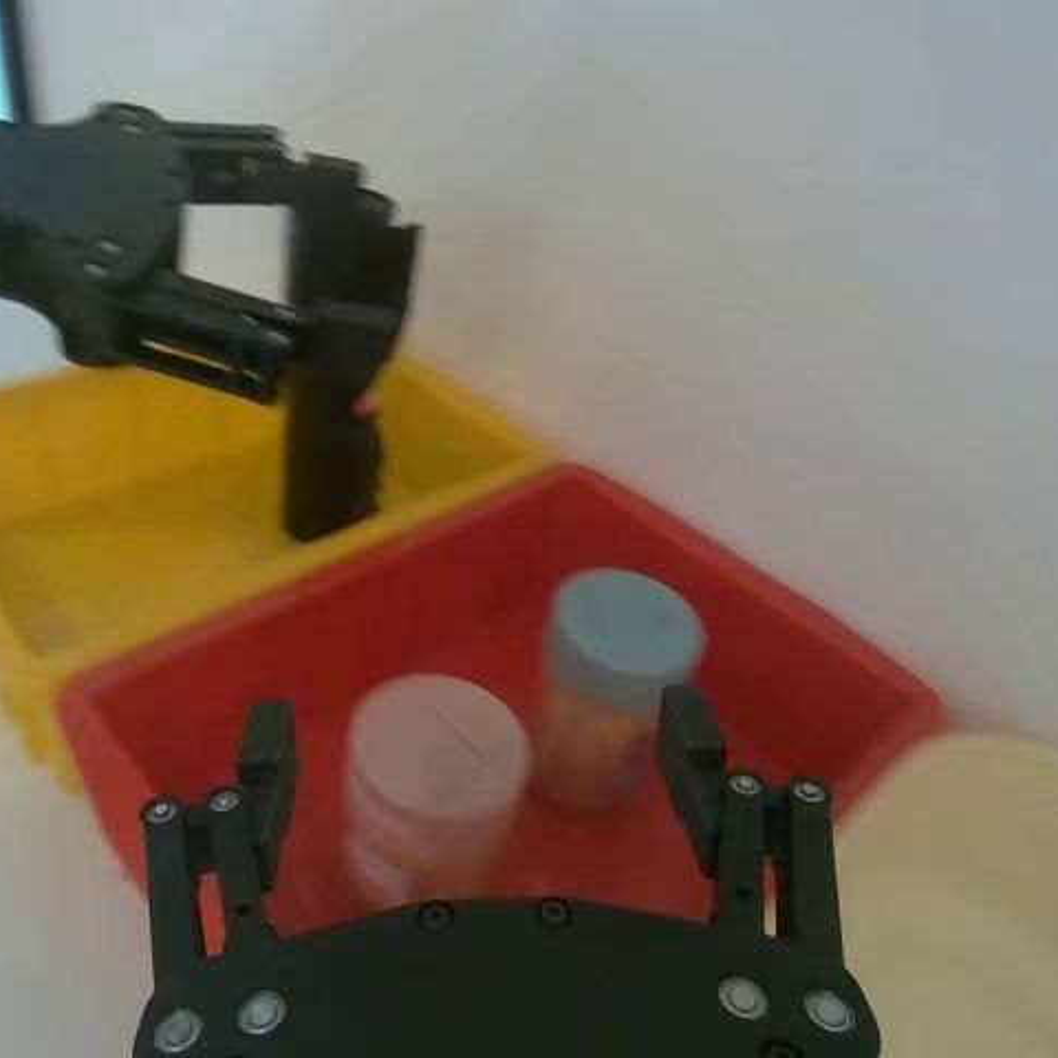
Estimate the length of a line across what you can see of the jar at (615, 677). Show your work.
Real size ≈ 8.9 cm
Opposite edges: (585, 809), (639, 575)
Size in the image = sqrt((639 - 585)^2 + (809 - 575)^2) = 240 px
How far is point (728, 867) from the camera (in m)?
0.136
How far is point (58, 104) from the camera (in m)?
0.686
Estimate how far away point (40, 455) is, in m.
0.407
